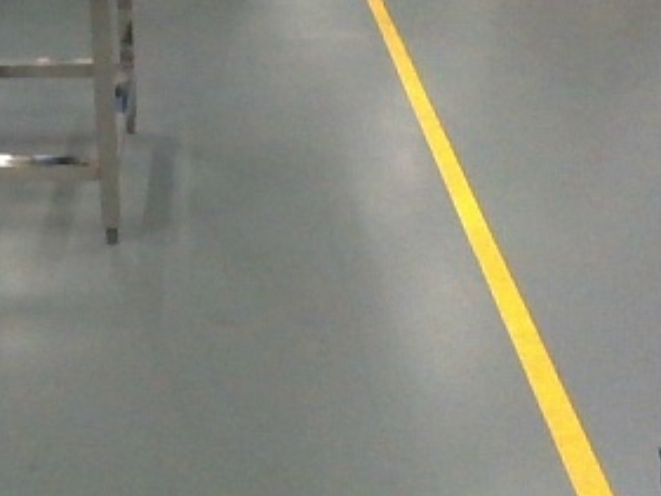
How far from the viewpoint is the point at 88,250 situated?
1.967 metres

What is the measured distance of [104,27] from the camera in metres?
1.721

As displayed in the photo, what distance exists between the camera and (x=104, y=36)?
173.5 centimetres

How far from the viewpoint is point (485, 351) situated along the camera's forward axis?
1781 millimetres

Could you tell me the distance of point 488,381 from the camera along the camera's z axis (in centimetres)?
170.5
